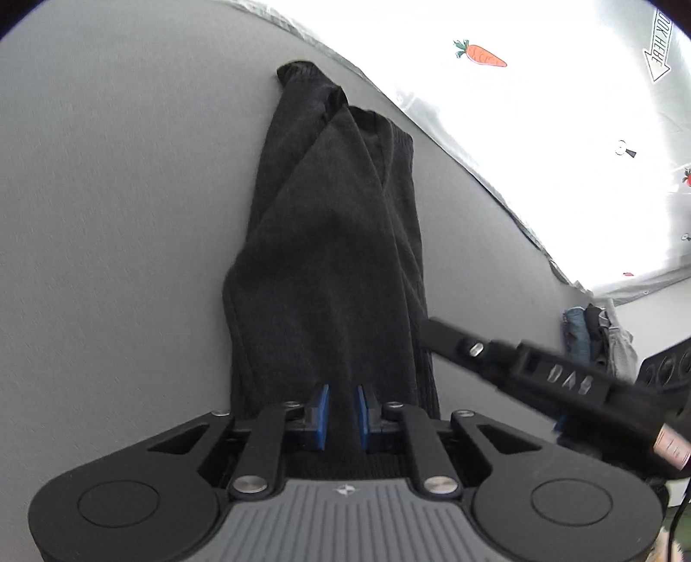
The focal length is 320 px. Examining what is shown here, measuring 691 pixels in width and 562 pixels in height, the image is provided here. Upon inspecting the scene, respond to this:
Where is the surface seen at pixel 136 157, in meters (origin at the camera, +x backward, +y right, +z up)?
(-0.168, -0.138, 0.103)

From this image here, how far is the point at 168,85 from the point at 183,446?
272 millimetres

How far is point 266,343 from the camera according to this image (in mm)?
184

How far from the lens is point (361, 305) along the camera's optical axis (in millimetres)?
216

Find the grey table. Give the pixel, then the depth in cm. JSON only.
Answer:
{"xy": [121, 216], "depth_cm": 15.6}

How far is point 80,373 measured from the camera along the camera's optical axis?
0.404 ft

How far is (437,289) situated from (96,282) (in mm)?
309

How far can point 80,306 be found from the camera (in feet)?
0.430

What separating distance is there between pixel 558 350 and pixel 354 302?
0.648m

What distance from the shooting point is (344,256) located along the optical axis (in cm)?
21.6

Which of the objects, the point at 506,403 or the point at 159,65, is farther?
the point at 506,403

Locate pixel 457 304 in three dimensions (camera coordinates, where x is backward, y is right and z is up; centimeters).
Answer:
(-35.8, 13.1, 0.8)

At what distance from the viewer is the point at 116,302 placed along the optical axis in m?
0.146

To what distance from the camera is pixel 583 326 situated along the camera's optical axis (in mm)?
636

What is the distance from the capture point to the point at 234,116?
0.750 feet

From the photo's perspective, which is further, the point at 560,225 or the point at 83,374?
the point at 560,225

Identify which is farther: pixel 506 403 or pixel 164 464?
pixel 506 403

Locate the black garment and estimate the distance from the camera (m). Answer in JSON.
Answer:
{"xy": [333, 242], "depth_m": 0.214}

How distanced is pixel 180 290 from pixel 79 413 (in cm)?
9.1
